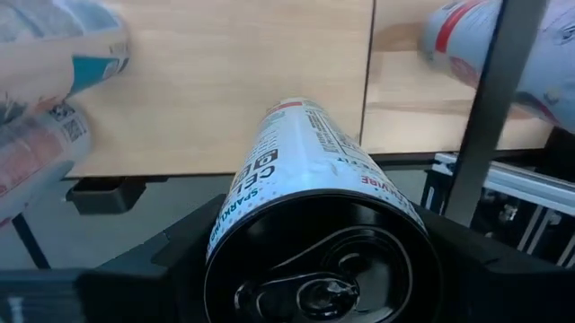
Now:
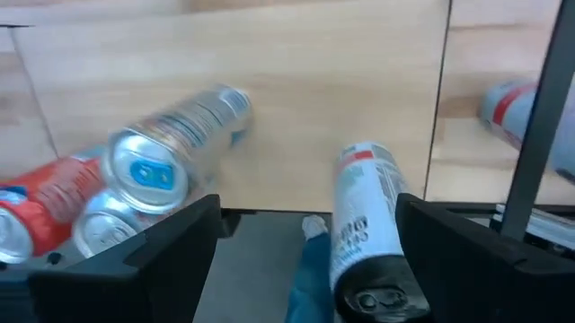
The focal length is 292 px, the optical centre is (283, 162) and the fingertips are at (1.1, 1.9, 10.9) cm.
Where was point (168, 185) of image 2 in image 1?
out of view
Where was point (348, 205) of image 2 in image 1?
[256, 147]
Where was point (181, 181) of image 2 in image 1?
out of view
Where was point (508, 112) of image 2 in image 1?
[454, 34]
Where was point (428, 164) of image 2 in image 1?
[363, 107]
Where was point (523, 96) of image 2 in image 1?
[471, 12]
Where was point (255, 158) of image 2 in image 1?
[142, 102]
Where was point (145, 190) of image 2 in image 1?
out of view
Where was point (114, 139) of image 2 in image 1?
out of view
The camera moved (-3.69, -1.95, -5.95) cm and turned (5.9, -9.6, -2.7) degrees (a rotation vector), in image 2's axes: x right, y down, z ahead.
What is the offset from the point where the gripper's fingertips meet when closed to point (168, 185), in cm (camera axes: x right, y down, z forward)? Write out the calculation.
Match in image 1: out of view, so can't triangulate
Estimated depth: about 16.7 cm
Right of the camera = (x - centre x) * depth / focal length = (168 - 283) * 16.7 / 292 = -6.6 cm
Down from the camera = (y - centre y) * depth / focal length = (185 - 162) * 16.7 / 292 = 1.3 cm
From the fingertips = (right, down, depth) - fingertips = (-6.6, 1.3, 16.7) - (1.1, 1.9, 10.9) = (-7.7, -0.6, 5.8) cm
Between the fingers? no
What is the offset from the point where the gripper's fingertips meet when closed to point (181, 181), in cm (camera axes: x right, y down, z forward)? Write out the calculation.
Match in image 1: out of view, so can't triangulate
Estimated depth: about 16.6 cm
Right of the camera = (x - centre x) * depth / focal length = (181 - 283) * 16.6 / 292 = -5.8 cm
Down from the camera = (y - centre y) * depth / focal length = (181 - 162) * 16.6 / 292 = 1.1 cm
From the fingertips = (right, down, depth) - fingertips = (-5.8, 1.1, 16.6) - (1.1, 1.9, 10.9) = (-6.9, -0.8, 5.7) cm
Between the fingers? no
